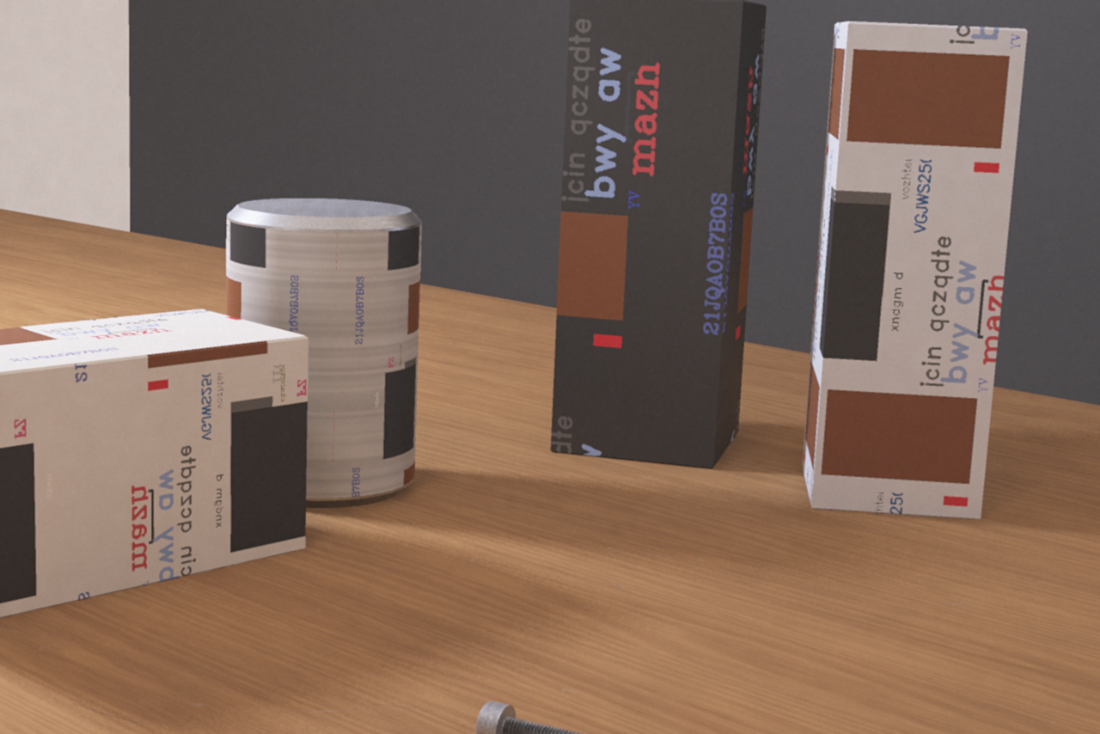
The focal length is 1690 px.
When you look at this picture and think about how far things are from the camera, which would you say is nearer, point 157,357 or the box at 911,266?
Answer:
point 157,357
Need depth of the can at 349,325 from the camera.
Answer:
62.1 centimeters
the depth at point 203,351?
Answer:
54.1 centimeters
